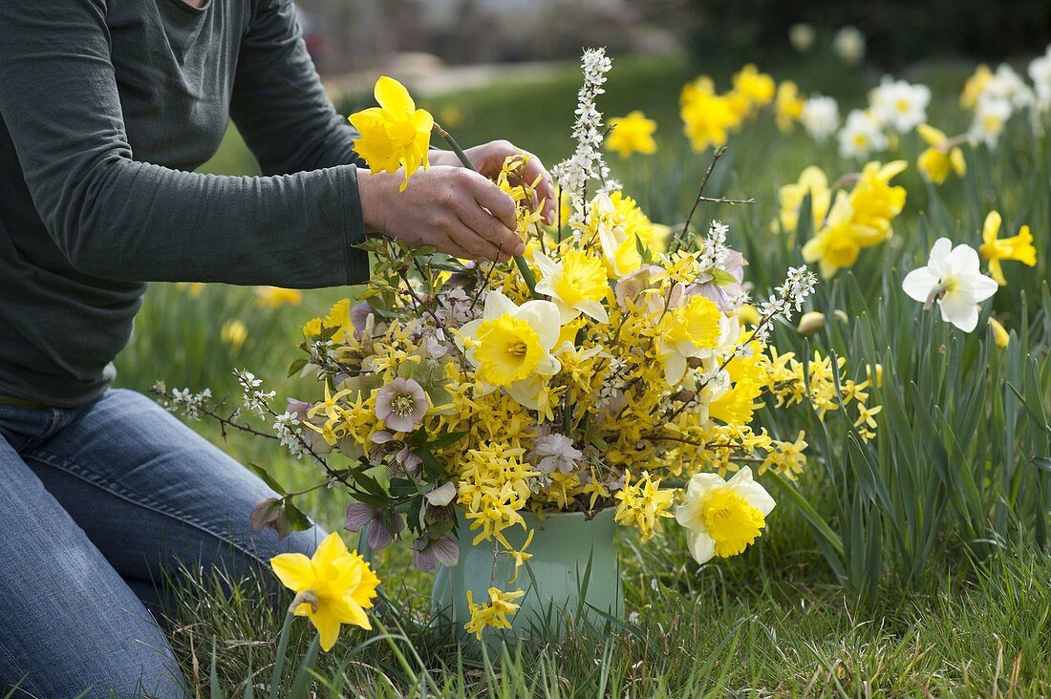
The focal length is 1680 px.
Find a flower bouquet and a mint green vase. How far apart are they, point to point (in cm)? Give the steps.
Flower bouquet: pixel (546, 386), depth ~ 124.3 cm
Mint green vase: pixel (543, 578), depth ~ 134.5 cm
Difference in the image plane ~ 15.7 cm
Depth difference = 134.5 - 124.3 = 10.2 cm
Distance = sqrt(difference in the image plane**2 + depth difference**2) = sqrt(15.7**2 + 10.2**2) = 18.7 cm
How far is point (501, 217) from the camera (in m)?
1.22
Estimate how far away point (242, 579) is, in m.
1.51
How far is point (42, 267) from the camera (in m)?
1.45
